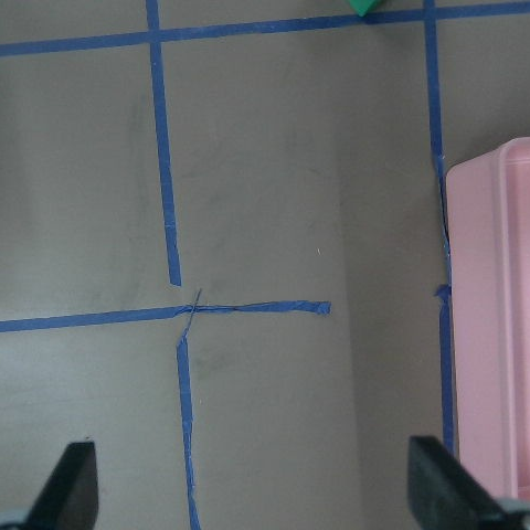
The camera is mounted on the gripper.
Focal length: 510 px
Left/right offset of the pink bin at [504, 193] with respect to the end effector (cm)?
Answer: right 19
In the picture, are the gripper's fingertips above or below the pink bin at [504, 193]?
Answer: below
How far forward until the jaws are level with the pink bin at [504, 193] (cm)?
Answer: 20
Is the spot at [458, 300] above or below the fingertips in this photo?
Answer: above
